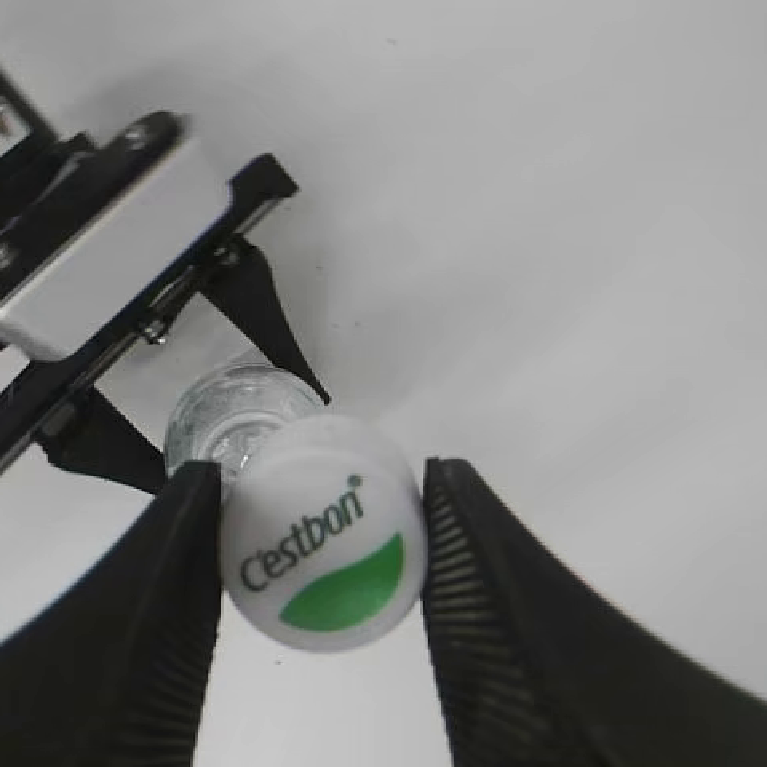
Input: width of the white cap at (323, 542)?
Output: Somewhere near 2.8 centimeters.
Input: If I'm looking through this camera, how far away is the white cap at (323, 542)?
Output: About 10.5 centimeters.
